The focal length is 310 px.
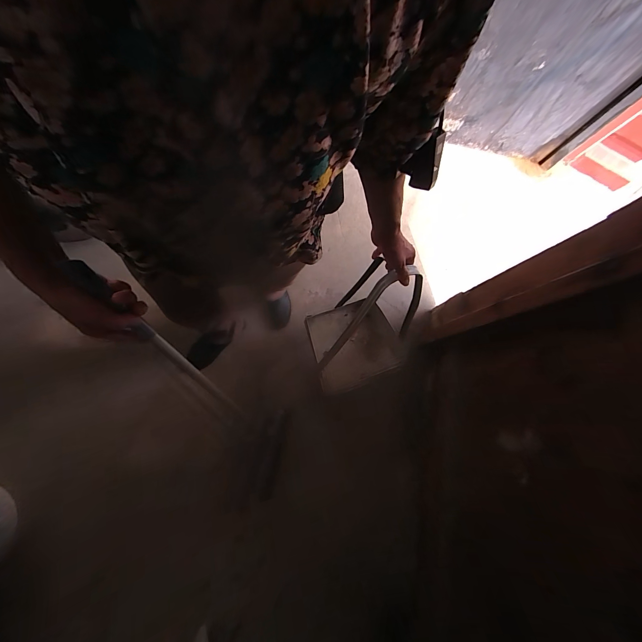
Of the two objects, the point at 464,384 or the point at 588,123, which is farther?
the point at 588,123

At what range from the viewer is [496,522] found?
2.687 feet

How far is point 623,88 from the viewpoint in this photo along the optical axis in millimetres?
1142

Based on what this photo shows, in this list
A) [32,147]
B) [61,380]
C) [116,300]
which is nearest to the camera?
[32,147]

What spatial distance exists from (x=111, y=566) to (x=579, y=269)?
4.430ft

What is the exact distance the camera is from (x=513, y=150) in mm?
1495

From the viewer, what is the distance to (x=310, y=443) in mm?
1167

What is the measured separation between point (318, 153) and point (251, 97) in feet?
0.19

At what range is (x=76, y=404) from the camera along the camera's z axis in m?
0.89

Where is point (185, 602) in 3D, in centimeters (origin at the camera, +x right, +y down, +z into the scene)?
(-37.2, 76.6, 88.6)

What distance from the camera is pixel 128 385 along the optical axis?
998mm

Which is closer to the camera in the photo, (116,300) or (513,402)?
(116,300)

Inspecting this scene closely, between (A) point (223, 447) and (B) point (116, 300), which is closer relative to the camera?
(B) point (116, 300)

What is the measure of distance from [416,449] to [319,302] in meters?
0.63

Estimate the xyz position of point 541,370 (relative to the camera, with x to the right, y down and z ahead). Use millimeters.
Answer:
(508, 109, 712)

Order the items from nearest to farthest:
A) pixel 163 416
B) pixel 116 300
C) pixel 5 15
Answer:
pixel 5 15 → pixel 116 300 → pixel 163 416

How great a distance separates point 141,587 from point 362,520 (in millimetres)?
657

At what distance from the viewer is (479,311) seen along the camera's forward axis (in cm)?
92.7

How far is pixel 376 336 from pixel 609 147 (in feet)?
5.83

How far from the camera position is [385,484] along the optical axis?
1.10 m

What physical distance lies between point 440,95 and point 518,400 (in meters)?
0.76

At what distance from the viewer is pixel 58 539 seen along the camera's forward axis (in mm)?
801

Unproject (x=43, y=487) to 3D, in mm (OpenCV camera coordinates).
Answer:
(-712, 423, 816)
